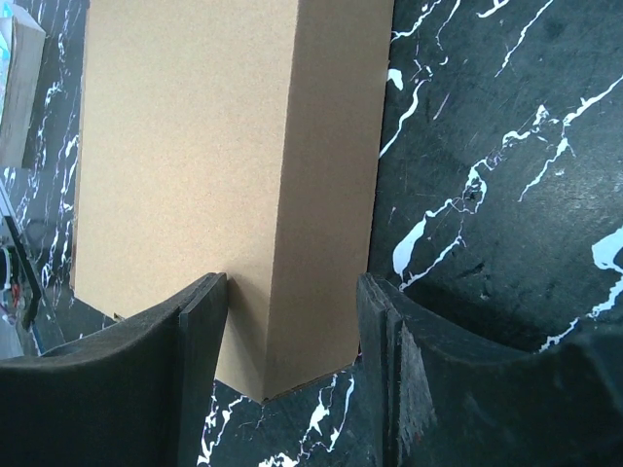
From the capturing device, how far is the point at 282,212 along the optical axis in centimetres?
13.4

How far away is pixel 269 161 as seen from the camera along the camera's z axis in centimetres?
13.5

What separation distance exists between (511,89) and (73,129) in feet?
1.472

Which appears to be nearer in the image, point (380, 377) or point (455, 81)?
point (380, 377)

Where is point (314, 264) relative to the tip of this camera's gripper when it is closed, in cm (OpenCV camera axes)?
(0.9, -0.6, -0.1)

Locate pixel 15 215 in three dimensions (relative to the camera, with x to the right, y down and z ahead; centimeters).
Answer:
(-45.5, -3.3, 57.9)

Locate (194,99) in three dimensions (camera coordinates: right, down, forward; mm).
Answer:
(-51, -59, 164)

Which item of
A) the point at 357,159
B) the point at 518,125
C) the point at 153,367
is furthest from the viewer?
the point at 357,159

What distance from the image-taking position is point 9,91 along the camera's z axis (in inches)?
19.73

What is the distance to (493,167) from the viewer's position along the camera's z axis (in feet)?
0.476

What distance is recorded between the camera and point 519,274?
13.9 centimetres

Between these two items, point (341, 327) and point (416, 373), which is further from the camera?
point (341, 327)

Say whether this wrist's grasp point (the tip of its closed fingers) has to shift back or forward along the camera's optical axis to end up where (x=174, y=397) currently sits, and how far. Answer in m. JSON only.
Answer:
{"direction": "back", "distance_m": 0.057}

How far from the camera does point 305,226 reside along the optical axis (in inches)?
5.61

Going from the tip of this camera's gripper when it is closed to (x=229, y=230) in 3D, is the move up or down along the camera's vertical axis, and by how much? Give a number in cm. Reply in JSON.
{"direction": "up", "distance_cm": 1.9}

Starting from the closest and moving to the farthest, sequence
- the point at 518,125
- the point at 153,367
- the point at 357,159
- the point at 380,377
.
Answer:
the point at 153,367, the point at 380,377, the point at 518,125, the point at 357,159

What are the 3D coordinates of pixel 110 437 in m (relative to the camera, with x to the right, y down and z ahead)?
(-0.035, 0.034, 0.065)

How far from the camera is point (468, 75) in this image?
151 mm

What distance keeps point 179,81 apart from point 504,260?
6.16 inches

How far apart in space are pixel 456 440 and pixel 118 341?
67 mm

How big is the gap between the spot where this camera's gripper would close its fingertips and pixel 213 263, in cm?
3.2

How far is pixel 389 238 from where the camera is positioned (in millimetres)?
173

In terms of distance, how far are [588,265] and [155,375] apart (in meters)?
0.135

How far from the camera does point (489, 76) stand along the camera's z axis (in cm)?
14.6

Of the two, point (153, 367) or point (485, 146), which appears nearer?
point (153, 367)

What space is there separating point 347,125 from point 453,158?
1.78 inches
